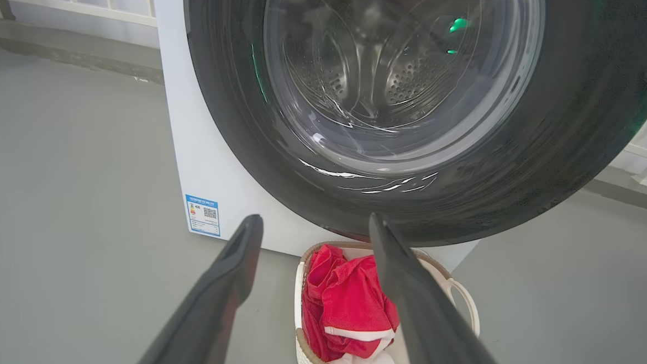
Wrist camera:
further back: the point at 99,10 or the blue label	The point at 99,10
can see the red clothes	YES
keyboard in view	NO
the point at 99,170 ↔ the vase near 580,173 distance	Not in view
steel drum in view	YES
